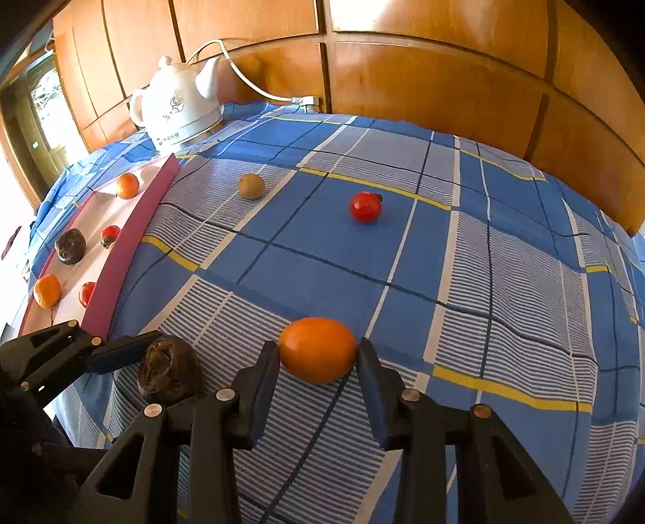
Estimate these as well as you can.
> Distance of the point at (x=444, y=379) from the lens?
Its depth is about 12.1cm.
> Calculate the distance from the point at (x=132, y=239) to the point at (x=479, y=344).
Estimated: 29.9cm.
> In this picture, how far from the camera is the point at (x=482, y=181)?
Somewhere near 22.9cm.
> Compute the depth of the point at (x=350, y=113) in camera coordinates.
It's 38.7cm away.
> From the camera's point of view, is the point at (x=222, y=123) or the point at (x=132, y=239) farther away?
The point at (x=222, y=123).
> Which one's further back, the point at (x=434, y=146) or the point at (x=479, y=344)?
Farther: the point at (x=434, y=146)
